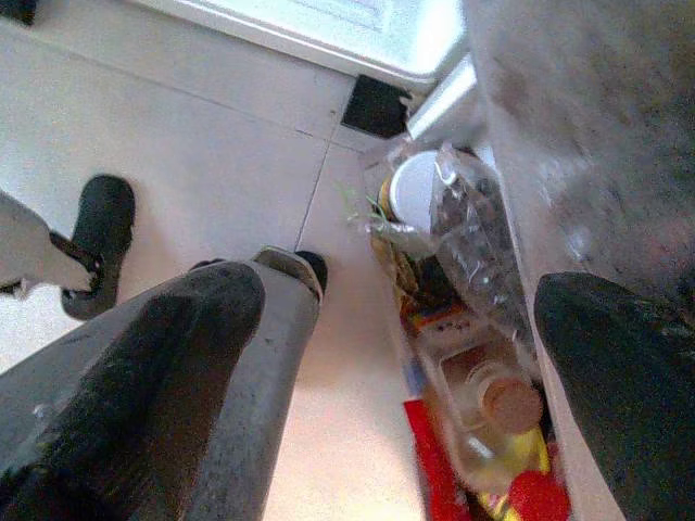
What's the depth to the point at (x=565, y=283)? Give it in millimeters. About 90 mm.
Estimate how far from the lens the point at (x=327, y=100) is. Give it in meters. About 0.590 m.
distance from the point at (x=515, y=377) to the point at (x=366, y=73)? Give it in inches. About 16.6 in.
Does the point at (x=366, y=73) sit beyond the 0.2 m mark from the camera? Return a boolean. True
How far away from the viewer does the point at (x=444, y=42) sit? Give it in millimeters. About 482 mm.
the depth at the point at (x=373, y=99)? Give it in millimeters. About 582 mm.
